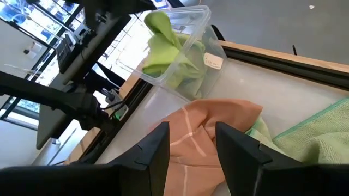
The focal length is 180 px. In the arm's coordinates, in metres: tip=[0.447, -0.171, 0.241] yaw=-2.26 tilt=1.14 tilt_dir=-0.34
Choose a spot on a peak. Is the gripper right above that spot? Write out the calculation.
Peak: pixel (162, 30)
Going straight down, the gripper lands at: (281, 191)
Offset right in the image: about -0.097 m
Offset up in the image: about 0.286 m
Image right, in the arm's axes = (cos(yaw), sin(yaw)) = (cos(-2.26), sin(-2.26)) = (-0.636, -0.772)
Image up, in the arm's axes = (-sin(yaw), cos(yaw)) = (0.772, -0.636)
Move = offset right * image right + offset up * image up = -0.097 * (-0.636, -0.772) + 0.286 * (0.772, -0.636) = (0.282, -0.107) m
Goal = tip + move = (0.447, -0.171) + (0.282, -0.107) = (0.729, -0.278) m
Distance to move = sqrt(0.282^2 + (-0.107)^2) = 0.302 m
Lined up (within 0.02 m)? 0.302 >= 0.02, so no
